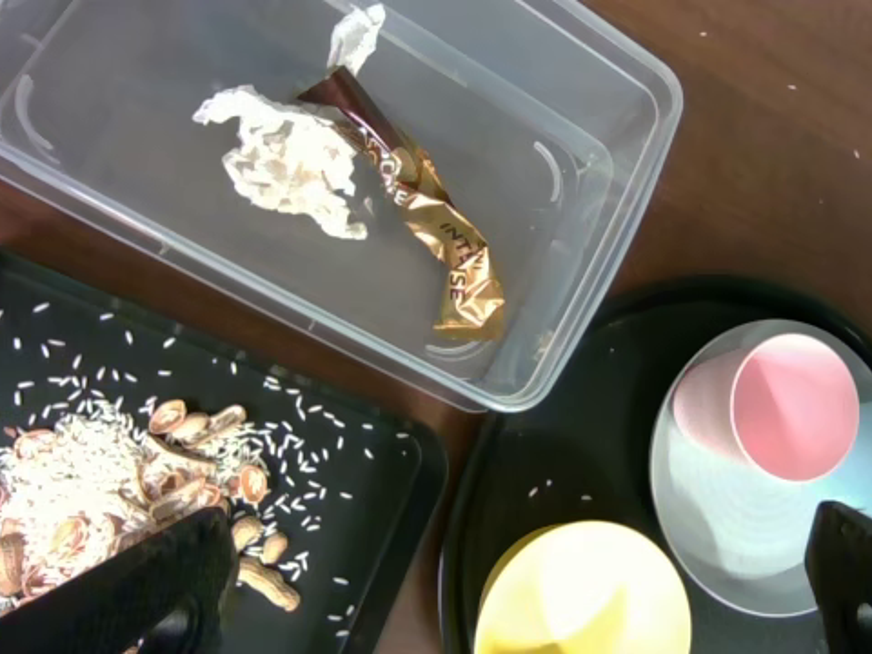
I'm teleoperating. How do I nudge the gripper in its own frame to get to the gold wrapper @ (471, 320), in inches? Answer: left 1.2 inches, then down 2.7 inches, then forward 8.9 inches
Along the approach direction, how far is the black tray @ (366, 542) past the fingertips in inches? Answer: 6.7 inches
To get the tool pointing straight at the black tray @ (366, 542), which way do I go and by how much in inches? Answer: left 3.5 inches, then down 7.0 inches
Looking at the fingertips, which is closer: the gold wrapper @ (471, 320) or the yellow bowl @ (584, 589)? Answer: the gold wrapper
